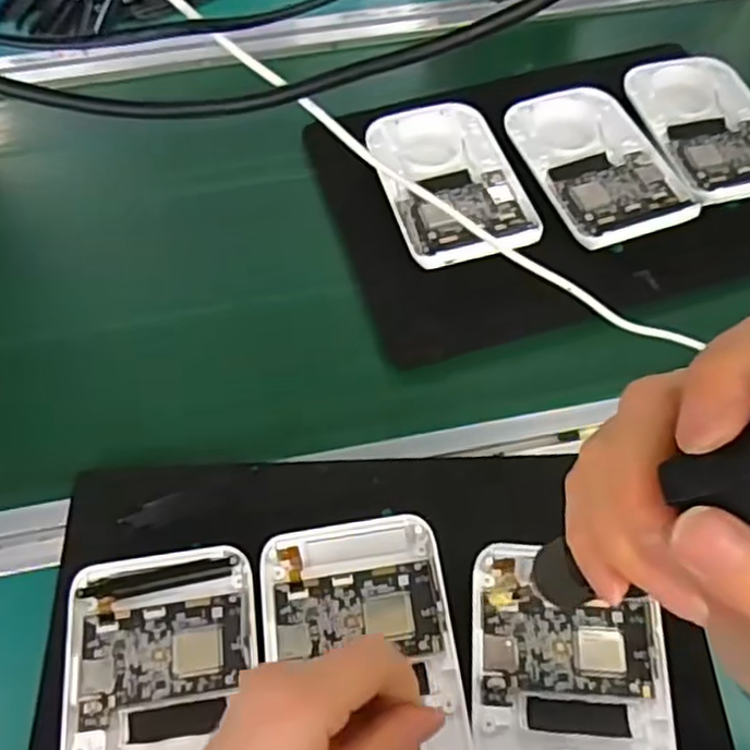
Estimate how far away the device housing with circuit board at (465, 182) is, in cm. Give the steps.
Edges: (422, 107), (483, 257)
Real size ≈ 12.3 cm
Size in the image = √((483 − 422)² + (257 − 107)²) = 162 px
Focal length ≈ 740 px
Distance from the camera = focal length × real size / size in the image = 740 × 12.3 / 162 = 56.2 cm
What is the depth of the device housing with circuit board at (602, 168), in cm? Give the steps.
Edges: (553, 92), (648, 234)
Real size ≈ 13.1 cm
Size in the image = √((648 − 553)² + (234 − 92)²) = 171 px
Distance from the camera = focal length × real size / size in the image = 740 × 13.1 / 171 = 56.7 cm
